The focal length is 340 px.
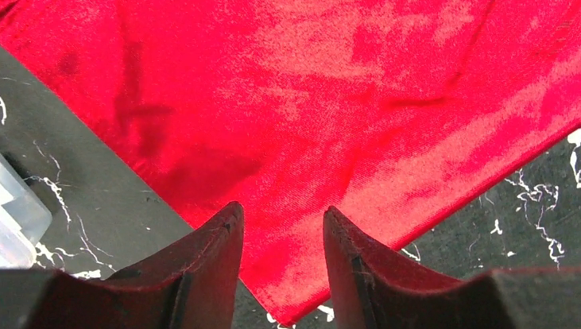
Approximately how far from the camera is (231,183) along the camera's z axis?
190mm

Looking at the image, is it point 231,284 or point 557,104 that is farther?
point 557,104

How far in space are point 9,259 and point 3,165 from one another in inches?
1.82

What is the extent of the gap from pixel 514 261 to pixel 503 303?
0.297 m

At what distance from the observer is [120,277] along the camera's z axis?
0.068 m

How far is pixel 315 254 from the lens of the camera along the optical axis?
0.723 ft

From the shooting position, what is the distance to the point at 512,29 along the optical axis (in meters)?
0.186

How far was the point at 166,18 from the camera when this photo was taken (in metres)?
0.150

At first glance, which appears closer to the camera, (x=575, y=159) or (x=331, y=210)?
(x=331, y=210)

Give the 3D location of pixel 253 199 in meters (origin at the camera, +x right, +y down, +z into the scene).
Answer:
(-0.021, 0.020, 0.197)

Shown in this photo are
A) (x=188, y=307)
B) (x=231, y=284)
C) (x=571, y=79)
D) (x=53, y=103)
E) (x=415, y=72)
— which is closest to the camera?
(x=188, y=307)

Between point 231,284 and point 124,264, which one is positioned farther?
point 124,264

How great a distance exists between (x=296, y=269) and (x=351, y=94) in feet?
0.377

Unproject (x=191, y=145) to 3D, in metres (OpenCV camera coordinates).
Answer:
(-0.051, -0.010, 0.176)

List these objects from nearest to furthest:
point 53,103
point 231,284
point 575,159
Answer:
1. point 231,284
2. point 53,103
3. point 575,159

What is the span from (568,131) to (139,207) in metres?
0.262

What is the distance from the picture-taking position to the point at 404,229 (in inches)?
8.78

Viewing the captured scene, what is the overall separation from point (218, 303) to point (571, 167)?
0.267 metres

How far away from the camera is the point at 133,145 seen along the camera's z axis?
0.169 metres

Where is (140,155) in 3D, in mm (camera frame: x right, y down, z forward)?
(-76, -5, 172)

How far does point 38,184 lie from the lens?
6.66 inches

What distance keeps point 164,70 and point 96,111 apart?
0.038 m

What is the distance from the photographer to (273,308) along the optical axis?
0.743ft
